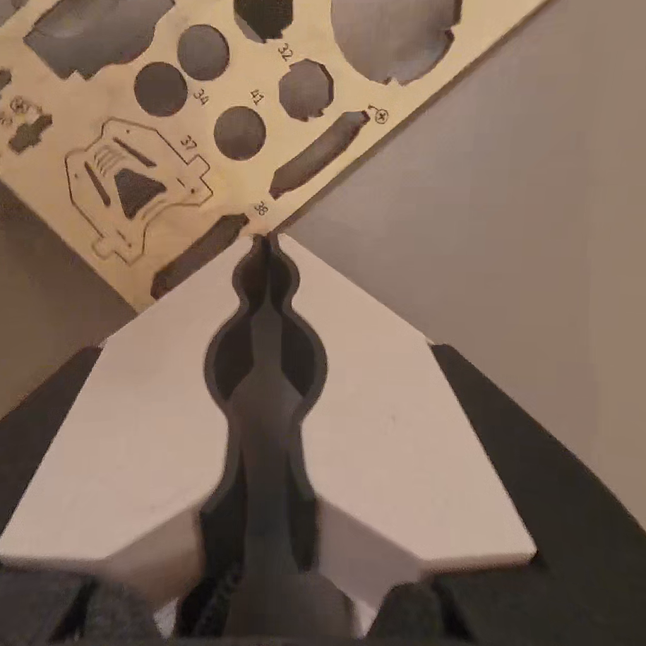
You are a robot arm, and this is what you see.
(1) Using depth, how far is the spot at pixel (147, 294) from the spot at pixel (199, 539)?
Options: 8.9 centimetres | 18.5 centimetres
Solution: 8.9 centimetres
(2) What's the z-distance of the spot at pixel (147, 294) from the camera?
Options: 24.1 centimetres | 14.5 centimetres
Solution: 14.5 centimetres
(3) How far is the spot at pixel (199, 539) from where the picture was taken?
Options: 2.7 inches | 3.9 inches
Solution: 2.7 inches
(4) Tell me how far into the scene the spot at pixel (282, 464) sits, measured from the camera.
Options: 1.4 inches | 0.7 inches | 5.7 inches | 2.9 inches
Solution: 5.7 inches
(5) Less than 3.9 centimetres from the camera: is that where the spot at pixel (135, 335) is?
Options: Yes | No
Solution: No
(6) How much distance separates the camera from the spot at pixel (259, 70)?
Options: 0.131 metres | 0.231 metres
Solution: 0.131 metres
